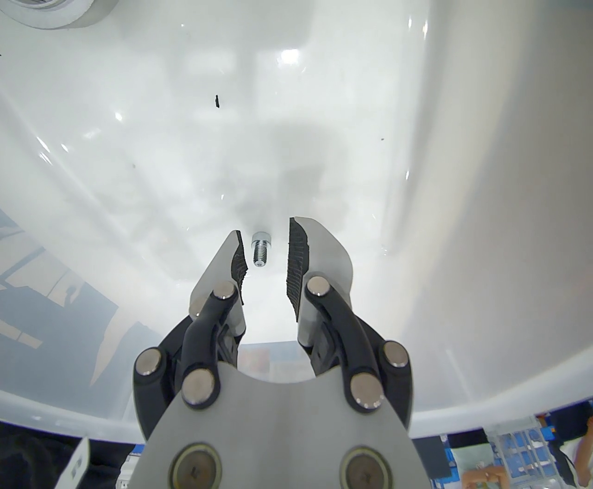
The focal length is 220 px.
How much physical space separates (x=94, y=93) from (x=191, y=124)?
0.039 meters

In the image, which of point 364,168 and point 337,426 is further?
point 364,168

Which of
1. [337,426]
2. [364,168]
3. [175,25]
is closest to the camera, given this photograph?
[337,426]

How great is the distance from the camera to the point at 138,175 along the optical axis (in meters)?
0.114

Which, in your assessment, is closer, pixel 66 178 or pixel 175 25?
pixel 175 25

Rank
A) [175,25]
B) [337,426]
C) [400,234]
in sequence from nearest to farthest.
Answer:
[337,426] → [175,25] → [400,234]

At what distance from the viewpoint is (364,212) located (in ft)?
0.435

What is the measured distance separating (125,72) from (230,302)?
97mm

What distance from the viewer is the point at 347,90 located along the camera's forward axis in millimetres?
88

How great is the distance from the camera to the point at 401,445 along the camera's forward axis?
0.049 m

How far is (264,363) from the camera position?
136 mm

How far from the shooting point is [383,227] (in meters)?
0.141

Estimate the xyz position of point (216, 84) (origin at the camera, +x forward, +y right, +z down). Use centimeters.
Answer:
(8.6, -2.8, -6.0)

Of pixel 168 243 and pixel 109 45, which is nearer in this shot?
pixel 109 45

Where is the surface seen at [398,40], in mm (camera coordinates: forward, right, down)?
(76, 41, -72)

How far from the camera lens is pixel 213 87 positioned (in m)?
0.087

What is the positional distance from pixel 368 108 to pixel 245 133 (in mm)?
55

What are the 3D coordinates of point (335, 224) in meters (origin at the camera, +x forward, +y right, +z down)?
(0.140, 0.030, -0.008)

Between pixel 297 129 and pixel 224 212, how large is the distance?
0.207 ft

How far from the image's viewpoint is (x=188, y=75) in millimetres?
84

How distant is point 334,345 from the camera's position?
7.1cm

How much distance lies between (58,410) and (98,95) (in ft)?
0.460

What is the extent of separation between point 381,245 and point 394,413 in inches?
4.46
